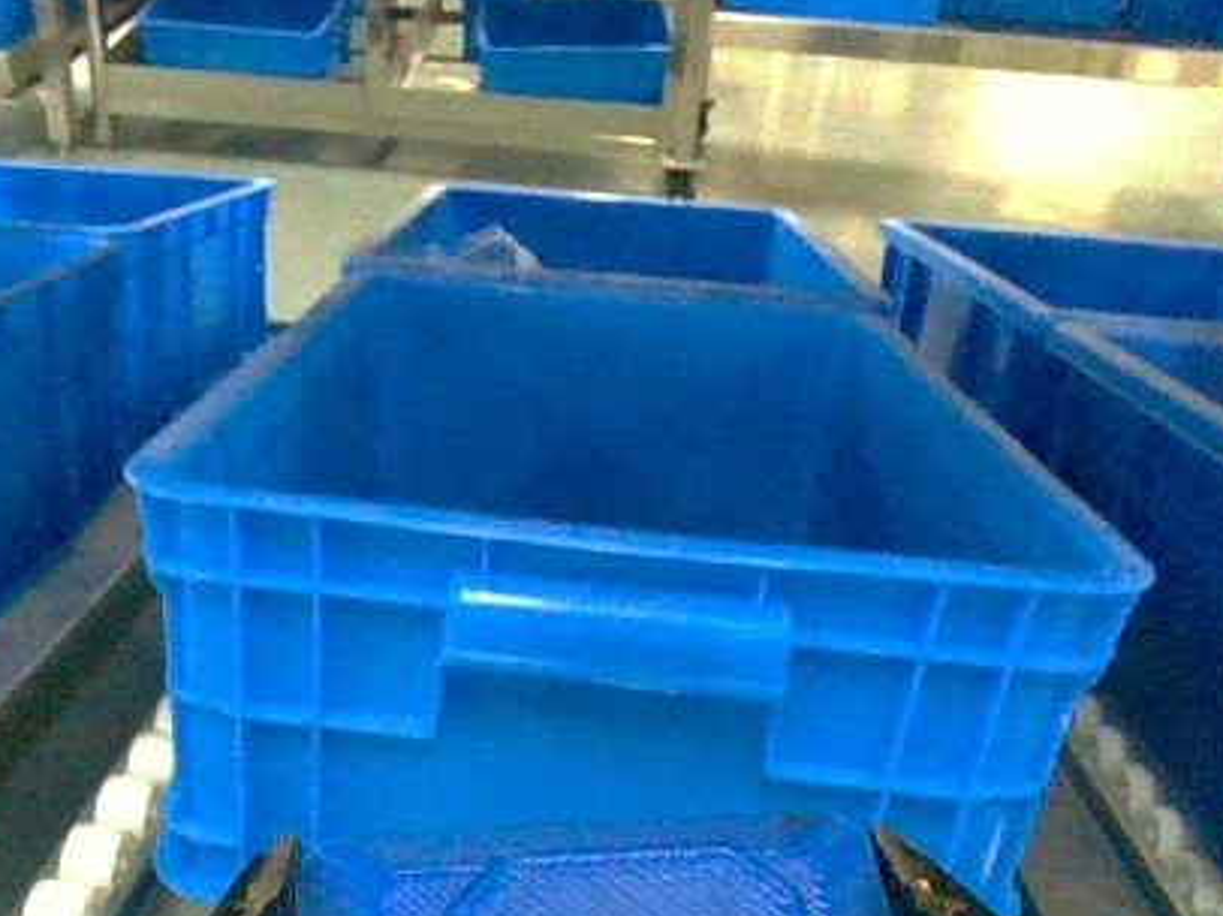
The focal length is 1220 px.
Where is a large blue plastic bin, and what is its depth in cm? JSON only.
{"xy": [588, 549], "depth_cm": 35.2}
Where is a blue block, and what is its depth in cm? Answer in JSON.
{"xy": [582, 233], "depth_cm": 117.3}
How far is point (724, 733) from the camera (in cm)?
38.0
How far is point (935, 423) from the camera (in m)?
0.559
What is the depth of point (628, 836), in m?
0.083
